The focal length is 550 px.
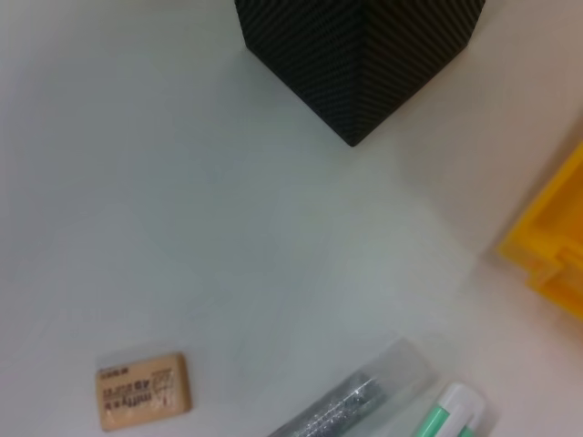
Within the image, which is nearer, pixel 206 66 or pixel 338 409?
pixel 338 409

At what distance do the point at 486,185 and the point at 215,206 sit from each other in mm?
114

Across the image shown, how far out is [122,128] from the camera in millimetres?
246

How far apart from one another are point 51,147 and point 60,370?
0.096m

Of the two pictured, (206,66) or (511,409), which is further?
(206,66)

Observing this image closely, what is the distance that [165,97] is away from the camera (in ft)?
0.816

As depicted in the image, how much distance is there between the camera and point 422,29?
0.196 metres

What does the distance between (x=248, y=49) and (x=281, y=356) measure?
13.7 centimetres

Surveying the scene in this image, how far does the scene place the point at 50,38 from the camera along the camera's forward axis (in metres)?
0.260

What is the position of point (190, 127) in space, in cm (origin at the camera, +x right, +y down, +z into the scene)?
(-4.7, -4.1, 24.4)

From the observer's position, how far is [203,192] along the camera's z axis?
0.774ft

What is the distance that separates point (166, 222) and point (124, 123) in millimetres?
51

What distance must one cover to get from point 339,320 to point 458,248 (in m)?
0.056

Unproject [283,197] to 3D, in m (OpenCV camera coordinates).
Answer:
(-0.006, -0.010, 0.233)

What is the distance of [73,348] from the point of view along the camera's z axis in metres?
0.221

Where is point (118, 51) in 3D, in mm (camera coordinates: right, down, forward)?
(-82, -78, 256)

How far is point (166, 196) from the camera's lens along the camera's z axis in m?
0.236

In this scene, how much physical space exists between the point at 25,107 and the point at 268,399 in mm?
168

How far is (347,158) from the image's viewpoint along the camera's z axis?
0.236m

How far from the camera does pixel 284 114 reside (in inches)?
9.59
